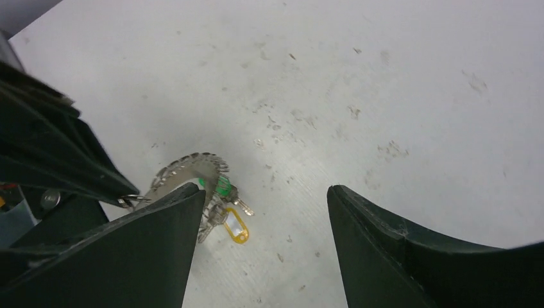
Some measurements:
To reach the yellow tag at (235,226), the hand has to go left.
To line the gripper up with the small silver key at (231,198), it needs to move 4.7cm to the left.
